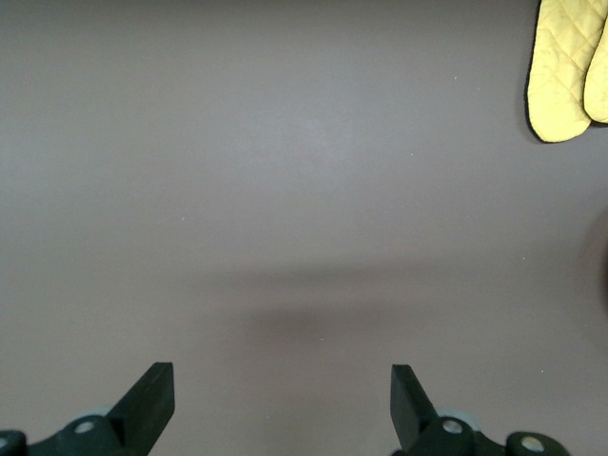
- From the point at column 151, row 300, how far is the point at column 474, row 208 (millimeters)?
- ~538 mm
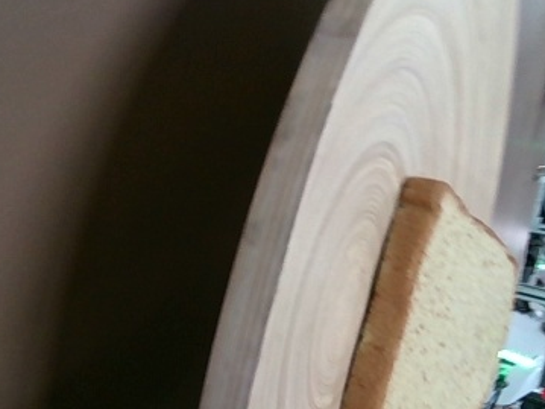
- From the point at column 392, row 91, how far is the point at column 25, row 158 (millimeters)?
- ~116 mm
